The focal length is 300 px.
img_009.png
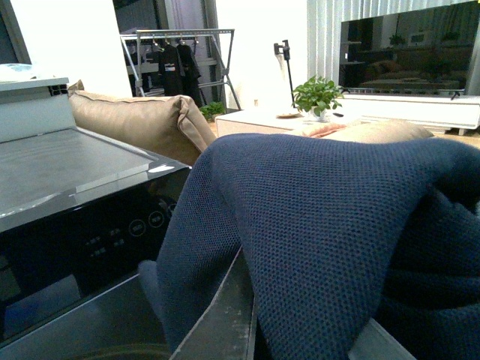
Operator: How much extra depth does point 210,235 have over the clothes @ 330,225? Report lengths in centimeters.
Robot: 3.7 centimeters
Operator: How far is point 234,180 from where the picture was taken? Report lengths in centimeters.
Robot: 8.6 centimeters
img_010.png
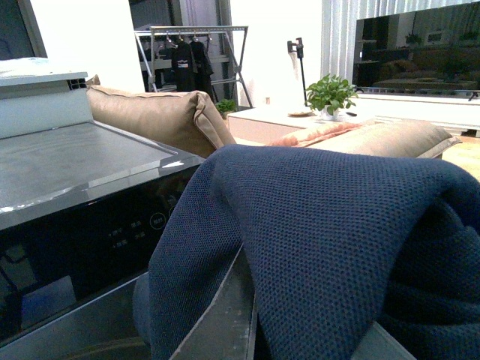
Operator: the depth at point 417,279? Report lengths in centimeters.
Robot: 7.5 centimeters
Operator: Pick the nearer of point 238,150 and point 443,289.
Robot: point 443,289
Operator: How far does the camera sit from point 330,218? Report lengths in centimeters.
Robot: 6.5 centimeters
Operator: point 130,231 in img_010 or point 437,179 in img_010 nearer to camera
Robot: point 437,179 in img_010
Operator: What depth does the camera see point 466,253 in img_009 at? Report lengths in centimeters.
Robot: 7.2 centimeters
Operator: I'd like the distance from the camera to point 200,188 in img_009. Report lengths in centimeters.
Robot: 10.6 centimeters
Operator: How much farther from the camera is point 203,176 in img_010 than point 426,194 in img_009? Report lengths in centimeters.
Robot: 3.9 centimeters
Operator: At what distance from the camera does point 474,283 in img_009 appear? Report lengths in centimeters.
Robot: 7.3 centimeters
